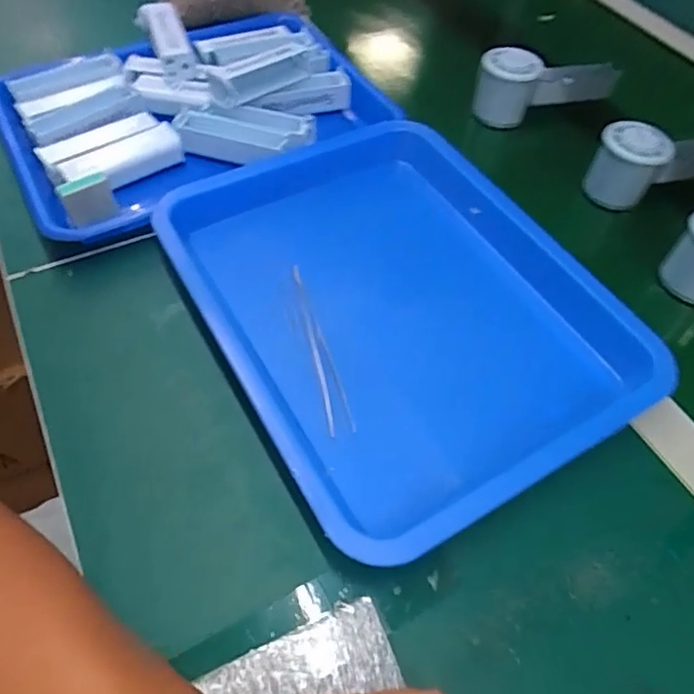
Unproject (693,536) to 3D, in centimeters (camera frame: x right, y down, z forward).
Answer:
(20.7, 11.3, 33.3)

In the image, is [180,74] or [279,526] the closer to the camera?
[279,526]

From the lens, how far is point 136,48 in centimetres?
56.9

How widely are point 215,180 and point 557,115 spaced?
0.381 metres

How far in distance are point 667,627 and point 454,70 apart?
1435mm

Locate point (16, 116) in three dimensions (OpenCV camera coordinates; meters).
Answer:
(-0.305, -0.212, 0.514)

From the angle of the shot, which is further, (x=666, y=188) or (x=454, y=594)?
(x=666, y=188)

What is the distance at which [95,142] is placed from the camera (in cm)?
48.6

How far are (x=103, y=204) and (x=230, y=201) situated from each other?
107 mm

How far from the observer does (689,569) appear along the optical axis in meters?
0.324

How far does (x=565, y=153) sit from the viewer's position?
2.003 feet

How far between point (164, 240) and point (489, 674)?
1.142 ft

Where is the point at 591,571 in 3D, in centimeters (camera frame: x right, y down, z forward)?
(14.2, 13.1, 32.5)

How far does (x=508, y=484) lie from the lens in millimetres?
320

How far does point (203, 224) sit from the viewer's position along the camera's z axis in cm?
46.2

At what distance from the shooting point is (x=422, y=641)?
0.298 m

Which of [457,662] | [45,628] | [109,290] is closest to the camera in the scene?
[45,628]

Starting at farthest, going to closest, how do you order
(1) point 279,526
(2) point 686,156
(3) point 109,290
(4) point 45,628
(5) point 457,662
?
(2) point 686,156 → (3) point 109,290 → (1) point 279,526 → (5) point 457,662 → (4) point 45,628

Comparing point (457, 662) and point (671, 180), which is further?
point (671, 180)

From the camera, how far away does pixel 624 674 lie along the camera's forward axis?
296mm

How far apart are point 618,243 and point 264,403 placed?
0.432 meters

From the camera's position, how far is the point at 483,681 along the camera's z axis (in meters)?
0.294
